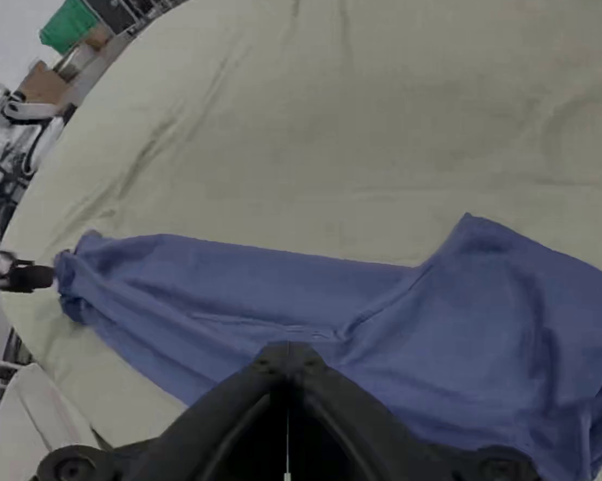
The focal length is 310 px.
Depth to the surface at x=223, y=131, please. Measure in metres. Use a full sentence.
Along the camera's viewing axis, the surface at x=223, y=131 is 0.42 m out.
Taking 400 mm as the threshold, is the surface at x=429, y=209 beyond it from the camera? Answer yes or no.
no
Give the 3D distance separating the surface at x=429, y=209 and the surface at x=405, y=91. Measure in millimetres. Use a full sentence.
As the crow flies, the surface at x=429, y=209 to the surface at x=405, y=91 is 161 mm.
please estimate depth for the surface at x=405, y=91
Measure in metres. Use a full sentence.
The estimated depth of the surface at x=405, y=91 from the camera is 0.32 m.
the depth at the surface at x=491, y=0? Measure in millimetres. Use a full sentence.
The z-distance from the camera to the surface at x=491, y=0 is 329 mm.
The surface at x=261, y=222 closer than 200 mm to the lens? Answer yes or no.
no
